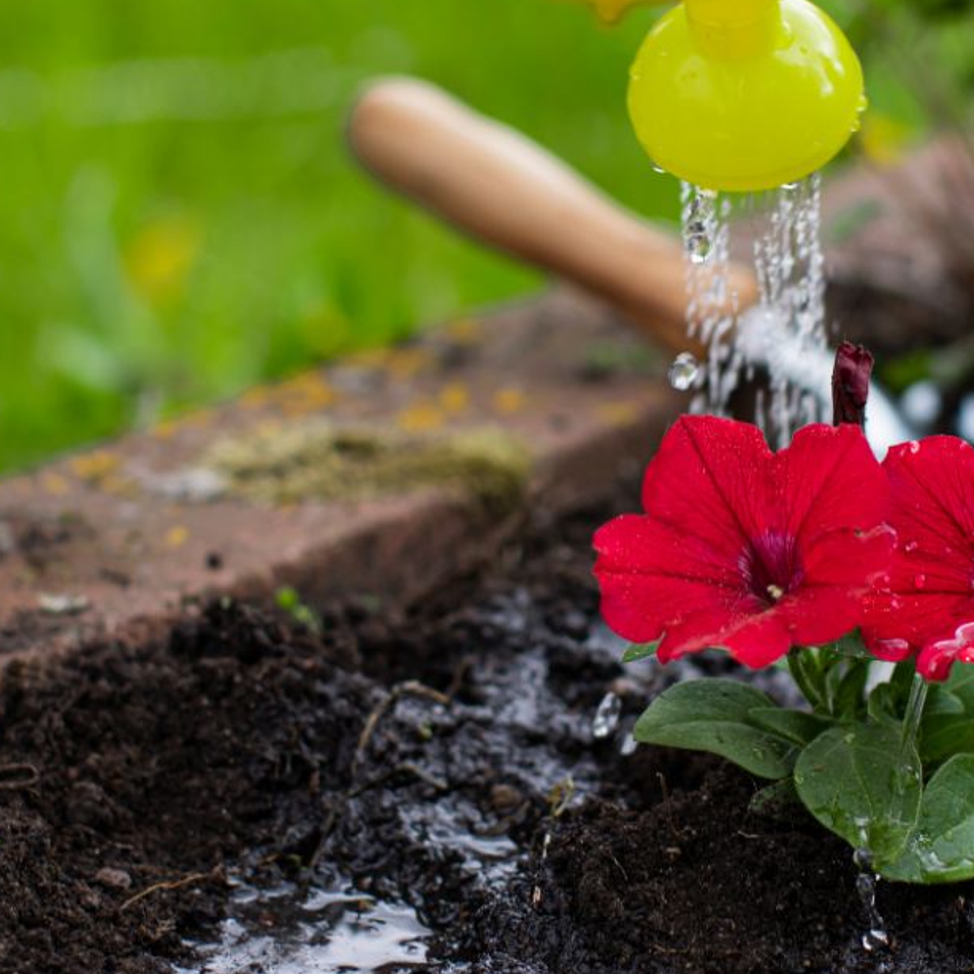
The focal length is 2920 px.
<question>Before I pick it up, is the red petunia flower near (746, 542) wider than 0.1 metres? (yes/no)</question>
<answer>no</answer>
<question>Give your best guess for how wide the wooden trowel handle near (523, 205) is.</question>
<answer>0.033 metres</answer>
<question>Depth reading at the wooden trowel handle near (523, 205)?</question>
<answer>0.886 metres</answer>
